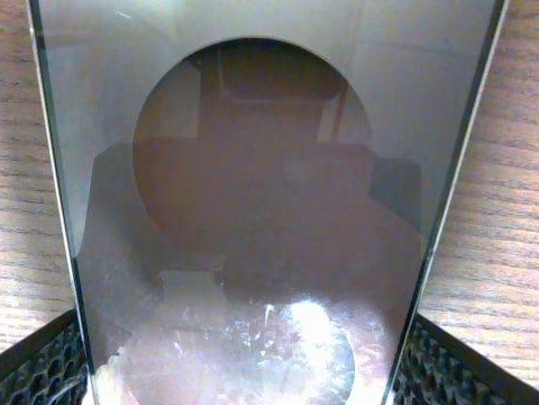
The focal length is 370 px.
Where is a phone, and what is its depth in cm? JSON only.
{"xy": [259, 119], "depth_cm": 7.6}
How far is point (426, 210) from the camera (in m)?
0.083
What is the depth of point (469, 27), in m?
0.069
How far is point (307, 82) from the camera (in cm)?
7.3
